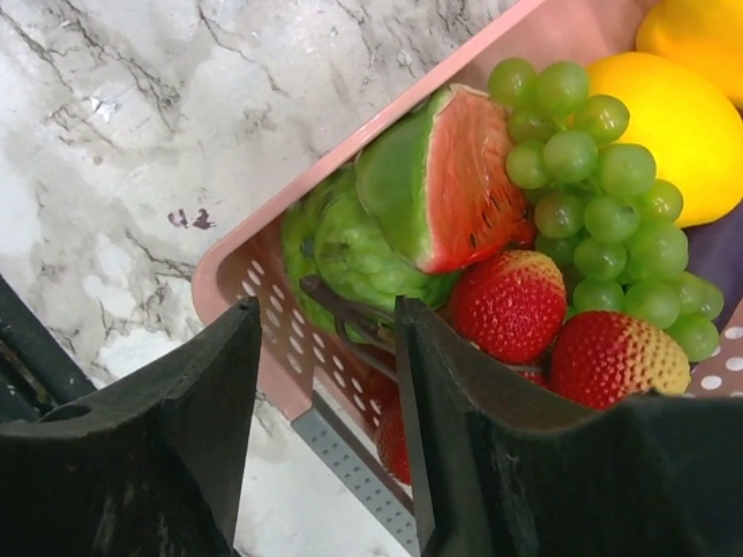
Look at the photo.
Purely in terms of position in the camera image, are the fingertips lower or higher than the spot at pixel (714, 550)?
Higher.
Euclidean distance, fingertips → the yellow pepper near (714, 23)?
Approx. 18.6 cm.
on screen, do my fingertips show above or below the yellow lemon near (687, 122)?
Below.
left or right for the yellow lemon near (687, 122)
Right.
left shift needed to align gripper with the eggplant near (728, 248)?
No.
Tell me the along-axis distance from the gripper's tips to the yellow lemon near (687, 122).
Approx. 8.3 cm.
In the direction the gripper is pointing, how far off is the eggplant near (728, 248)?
Approx. 6.4 cm.
